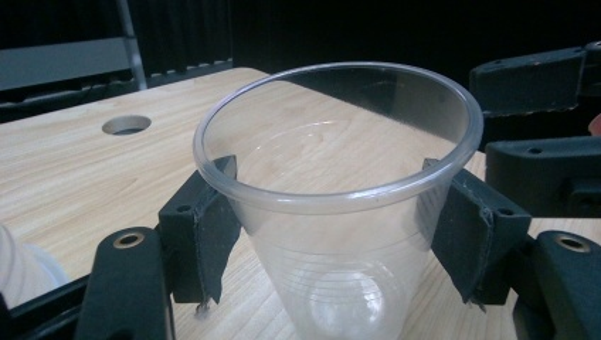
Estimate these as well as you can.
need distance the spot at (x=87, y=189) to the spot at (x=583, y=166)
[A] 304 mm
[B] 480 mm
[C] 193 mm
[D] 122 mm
A
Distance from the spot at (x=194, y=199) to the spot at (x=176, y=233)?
9 mm
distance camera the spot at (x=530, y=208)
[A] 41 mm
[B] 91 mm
B
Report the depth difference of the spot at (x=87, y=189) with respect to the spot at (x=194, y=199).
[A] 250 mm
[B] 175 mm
B
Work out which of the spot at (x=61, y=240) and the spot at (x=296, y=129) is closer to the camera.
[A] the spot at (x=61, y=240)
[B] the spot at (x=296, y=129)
B
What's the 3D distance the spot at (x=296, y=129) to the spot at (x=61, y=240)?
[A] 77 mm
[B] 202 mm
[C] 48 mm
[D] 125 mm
B
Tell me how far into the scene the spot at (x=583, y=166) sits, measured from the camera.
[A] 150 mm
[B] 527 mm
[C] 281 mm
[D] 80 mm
D
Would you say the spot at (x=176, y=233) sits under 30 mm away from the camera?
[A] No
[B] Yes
A
